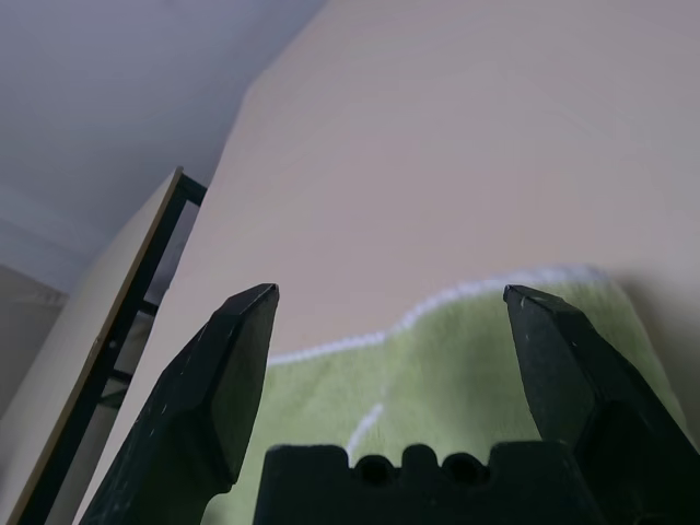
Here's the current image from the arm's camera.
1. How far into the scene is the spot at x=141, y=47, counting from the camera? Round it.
125 cm or so.
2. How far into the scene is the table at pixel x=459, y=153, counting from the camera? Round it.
32 cm or so.
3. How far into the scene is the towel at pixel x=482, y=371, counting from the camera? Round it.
19 cm or so.
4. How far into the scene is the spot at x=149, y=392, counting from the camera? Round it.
58 cm or so.
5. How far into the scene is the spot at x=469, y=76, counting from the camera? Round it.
36 cm or so.
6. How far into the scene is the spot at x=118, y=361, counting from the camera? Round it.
106 cm or so.
